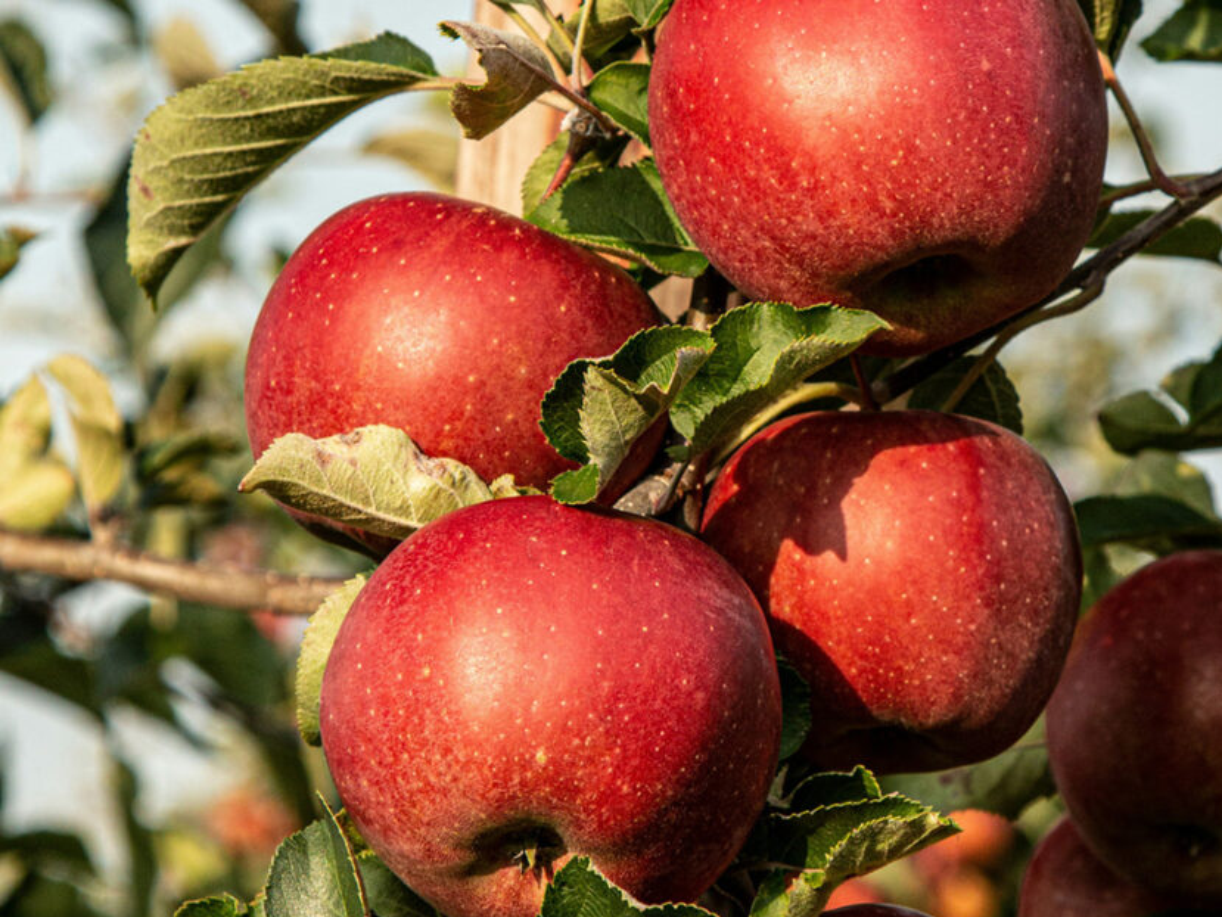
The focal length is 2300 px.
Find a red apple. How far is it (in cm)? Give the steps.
Position in the image: (552, 709)
Edges: (320, 718), (777, 696)
Span in pixels = √((777 − 320)² + (718 − 696)²) = 458 px
True span ≈ 7.2 cm
Depth = focal length × true span ÷ span in pixels = 2300 × 7.2 ÷ 458 = 36.2 cm
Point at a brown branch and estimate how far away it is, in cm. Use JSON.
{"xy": [1171, 214], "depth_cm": 45.5}
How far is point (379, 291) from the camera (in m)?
0.405
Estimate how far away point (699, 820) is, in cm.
36.6
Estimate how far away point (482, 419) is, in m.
0.400
